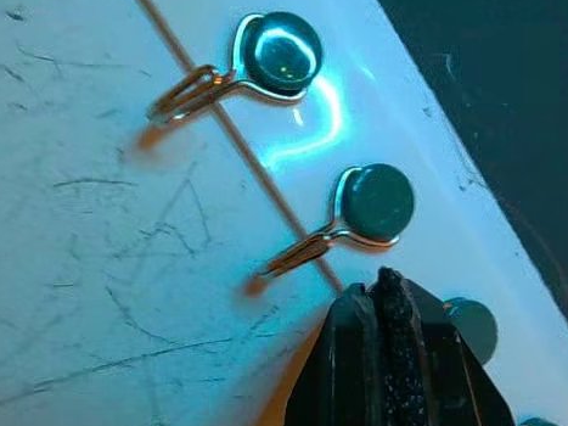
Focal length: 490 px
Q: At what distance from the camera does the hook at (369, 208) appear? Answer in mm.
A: approximately 116 millimetres
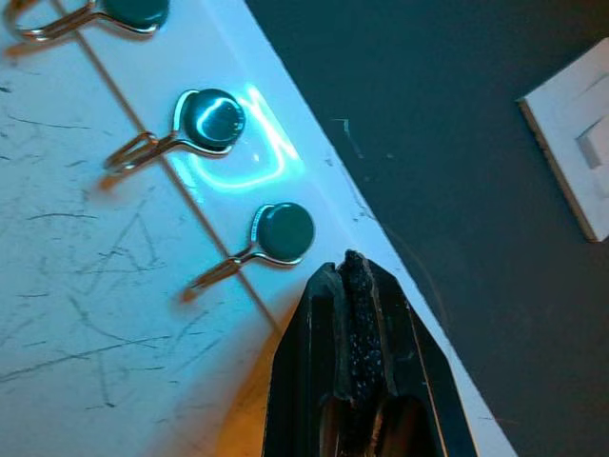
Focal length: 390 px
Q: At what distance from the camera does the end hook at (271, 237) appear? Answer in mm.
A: approximately 118 millimetres
